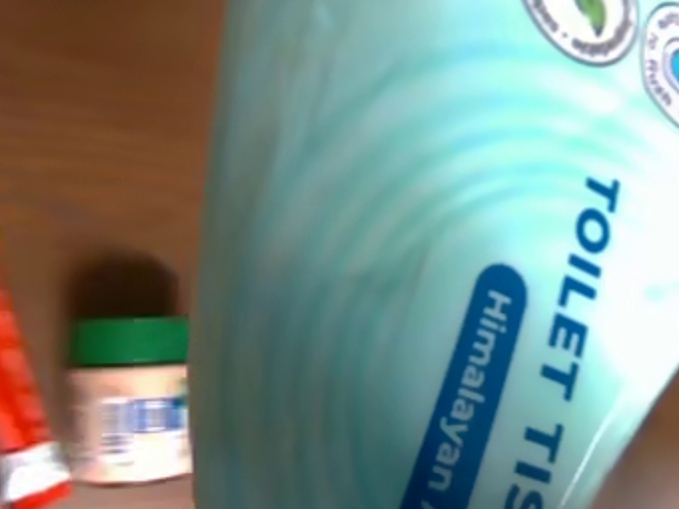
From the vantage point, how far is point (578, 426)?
0.061 meters

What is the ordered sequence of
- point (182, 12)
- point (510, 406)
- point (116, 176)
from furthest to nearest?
point (182, 12)
point (116, 176)
point (510, 406)

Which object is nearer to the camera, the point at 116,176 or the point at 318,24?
the point at 318,24

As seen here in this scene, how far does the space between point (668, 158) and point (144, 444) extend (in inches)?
11.87

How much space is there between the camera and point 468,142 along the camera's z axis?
0.061 metres

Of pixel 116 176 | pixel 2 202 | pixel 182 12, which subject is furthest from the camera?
pixel 182 12

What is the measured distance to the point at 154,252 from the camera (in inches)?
15.60

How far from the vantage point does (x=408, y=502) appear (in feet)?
0.190

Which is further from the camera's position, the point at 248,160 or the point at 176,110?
the point at 176,110

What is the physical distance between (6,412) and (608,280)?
14.22 inches

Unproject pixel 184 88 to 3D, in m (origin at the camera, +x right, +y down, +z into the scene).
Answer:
(-0.098, -0.105, 0.416)

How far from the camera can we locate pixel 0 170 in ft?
1.195

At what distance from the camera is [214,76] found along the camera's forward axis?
1.397ft

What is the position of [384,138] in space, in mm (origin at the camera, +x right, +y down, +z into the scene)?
(4, -11, 62)

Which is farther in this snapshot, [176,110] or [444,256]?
[176,110]

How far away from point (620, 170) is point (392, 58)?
0.025 metres

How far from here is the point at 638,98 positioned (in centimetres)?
6.6

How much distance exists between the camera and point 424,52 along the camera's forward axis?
0.062 metres

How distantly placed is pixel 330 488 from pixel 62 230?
355mm

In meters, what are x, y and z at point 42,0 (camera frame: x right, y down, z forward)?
(-0.175, -0.149, 0.385)

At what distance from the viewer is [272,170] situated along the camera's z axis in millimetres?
63

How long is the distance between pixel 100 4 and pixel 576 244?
0.407m

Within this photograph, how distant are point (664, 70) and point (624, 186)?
0.046ft
